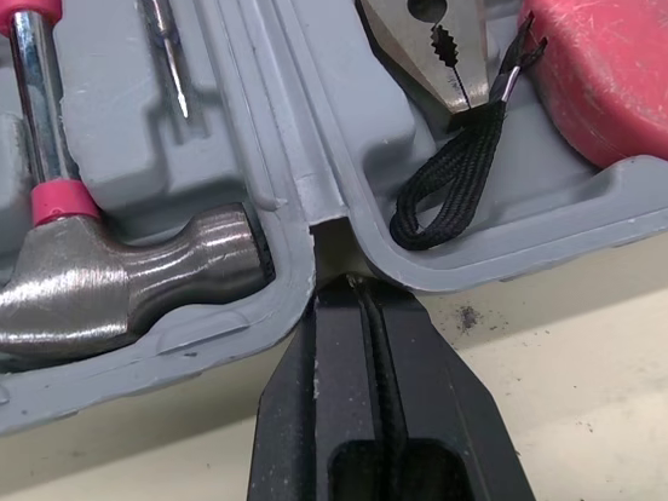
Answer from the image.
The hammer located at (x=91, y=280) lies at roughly 9cm from the camera.
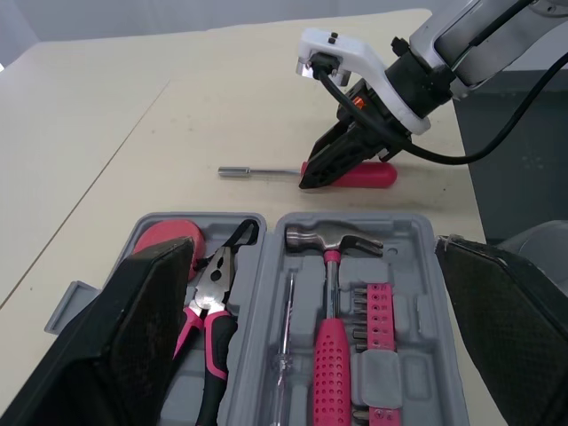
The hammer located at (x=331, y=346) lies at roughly 21cm from the camera.
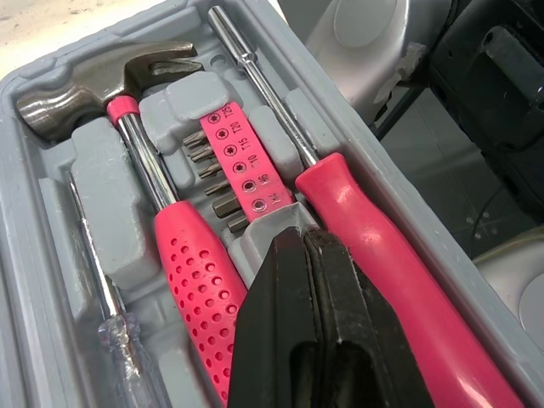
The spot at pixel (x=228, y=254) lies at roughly 11cm from the camera.
